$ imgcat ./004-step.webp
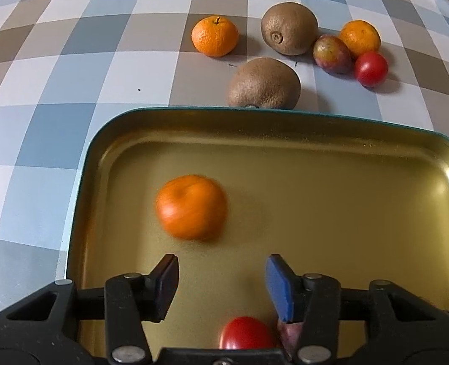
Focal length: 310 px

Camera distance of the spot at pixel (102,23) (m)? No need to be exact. 0.30 m
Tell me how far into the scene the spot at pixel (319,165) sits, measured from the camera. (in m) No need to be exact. 0.24 m
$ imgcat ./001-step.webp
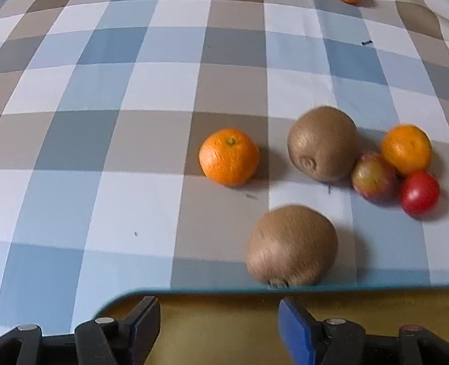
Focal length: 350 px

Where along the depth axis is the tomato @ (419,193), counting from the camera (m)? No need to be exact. 0.24 m
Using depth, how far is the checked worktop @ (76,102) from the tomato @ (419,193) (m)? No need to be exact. 0.31 m
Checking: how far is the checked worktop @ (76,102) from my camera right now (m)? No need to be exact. 0.31 m
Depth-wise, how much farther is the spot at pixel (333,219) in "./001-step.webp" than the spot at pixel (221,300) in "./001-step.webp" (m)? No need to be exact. 0.05 m
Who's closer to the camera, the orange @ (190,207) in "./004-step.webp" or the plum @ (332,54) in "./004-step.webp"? The orange
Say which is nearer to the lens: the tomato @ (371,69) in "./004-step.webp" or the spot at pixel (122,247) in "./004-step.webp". The spot at pixel (122,247) in "./004-step.webp"
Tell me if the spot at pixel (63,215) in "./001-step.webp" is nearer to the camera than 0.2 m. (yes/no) No
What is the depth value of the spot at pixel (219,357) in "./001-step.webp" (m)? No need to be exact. 0.20 m
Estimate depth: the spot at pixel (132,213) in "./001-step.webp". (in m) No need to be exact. 0.25 m
